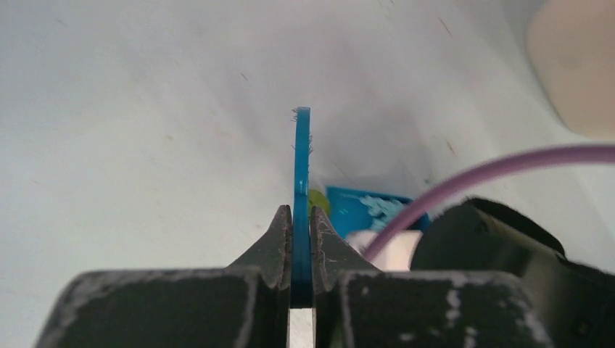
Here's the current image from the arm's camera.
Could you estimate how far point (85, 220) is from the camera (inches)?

It's roughly 13.0 inches from the lens.

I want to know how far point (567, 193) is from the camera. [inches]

14.9 inches.

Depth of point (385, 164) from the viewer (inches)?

Somewhere near 14.1 inches.

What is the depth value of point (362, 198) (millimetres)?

352 millimetres or so.

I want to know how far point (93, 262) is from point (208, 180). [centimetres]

Approximately 15.0 centimetres.

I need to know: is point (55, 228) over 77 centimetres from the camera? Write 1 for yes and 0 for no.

0

